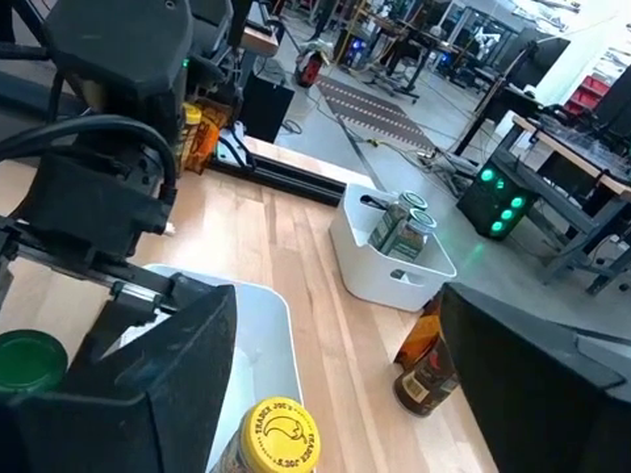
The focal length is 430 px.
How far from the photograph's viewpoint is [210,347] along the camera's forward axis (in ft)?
0.277

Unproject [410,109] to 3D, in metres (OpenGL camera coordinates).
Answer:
(1.190, 1.596, -5.425)

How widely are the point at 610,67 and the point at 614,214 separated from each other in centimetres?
169.6

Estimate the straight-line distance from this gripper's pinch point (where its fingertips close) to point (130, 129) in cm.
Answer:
15.0

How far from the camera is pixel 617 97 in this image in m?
3.675

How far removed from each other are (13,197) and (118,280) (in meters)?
0.326

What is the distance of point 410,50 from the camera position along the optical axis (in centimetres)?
544.7

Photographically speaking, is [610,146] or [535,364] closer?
[535,364]

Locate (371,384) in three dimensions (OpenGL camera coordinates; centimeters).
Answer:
(6.1, -16.4, -47.7)

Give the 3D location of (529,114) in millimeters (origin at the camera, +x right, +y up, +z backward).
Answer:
(1820, 1040, -3728)

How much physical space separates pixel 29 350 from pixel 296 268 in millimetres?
386

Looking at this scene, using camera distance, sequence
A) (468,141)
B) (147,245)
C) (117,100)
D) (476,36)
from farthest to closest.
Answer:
1. (476,36)
2. (468,141)
3. (147,245)
4. (117,100)

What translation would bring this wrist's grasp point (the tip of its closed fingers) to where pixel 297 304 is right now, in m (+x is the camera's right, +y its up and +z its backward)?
(-0.027, -0.066, -0.419)

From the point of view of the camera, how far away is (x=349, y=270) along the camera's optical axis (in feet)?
1.965

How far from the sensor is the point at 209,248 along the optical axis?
0.540 meters

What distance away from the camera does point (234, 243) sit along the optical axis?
571mm

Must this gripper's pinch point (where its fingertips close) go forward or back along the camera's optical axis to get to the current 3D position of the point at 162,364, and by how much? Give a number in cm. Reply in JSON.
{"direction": "back", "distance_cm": 4.7}

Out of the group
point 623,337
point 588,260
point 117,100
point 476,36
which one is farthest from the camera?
point 476,36

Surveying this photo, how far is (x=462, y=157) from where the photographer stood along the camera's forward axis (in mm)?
4691

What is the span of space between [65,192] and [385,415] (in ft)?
1.262

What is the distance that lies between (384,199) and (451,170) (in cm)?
386.4

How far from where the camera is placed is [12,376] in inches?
8.33

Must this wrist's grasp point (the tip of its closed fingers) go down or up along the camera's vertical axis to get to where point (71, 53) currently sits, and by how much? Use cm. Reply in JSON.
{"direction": "up", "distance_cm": 9.4}

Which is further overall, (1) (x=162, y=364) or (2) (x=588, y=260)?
(2) (x=588, y=260)

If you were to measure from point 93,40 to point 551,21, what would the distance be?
5.475 meters

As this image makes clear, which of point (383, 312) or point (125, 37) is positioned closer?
point (125, 37)

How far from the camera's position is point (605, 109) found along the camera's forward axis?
3.724 meters
